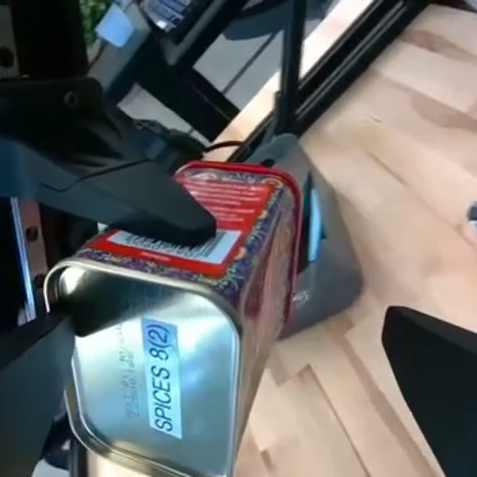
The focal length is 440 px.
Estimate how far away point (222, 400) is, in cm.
10.1
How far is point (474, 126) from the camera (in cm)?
40.9
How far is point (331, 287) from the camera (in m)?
0.395
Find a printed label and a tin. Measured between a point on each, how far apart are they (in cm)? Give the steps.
Printed label: pixel (159, 332), depth ≈ 10.0 cm
Tin: pixel (182, 306), depth ≈ 9.5 cm
Offset in the image plane ≈ 0.8 cm
Depth offset = 10.0 − 9.5 = 0.5 cm
Distance = √(offset in the image plane² + depth offset²) = √(0.8² + 0.5²) = 0.9 cm
